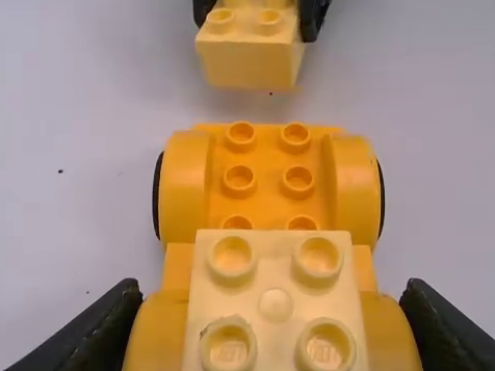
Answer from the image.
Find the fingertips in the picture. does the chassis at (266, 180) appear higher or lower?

higher

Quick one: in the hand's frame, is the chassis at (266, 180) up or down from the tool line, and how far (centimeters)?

up 1.7 cm

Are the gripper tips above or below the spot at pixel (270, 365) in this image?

above

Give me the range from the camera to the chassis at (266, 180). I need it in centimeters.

11.4 cm

